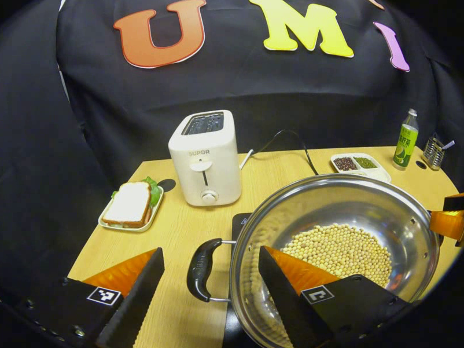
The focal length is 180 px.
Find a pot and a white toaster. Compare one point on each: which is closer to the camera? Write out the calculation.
Pot: at (356, 200), depth ≈ 20.3 cm
White toaster: at (201, 145), depth ≈ 29.1 cm
Comparison: 20.3 < 29.1
Closer to the camera: pot
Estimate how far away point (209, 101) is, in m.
0.516
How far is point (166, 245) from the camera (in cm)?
29.7
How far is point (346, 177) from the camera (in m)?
0.202
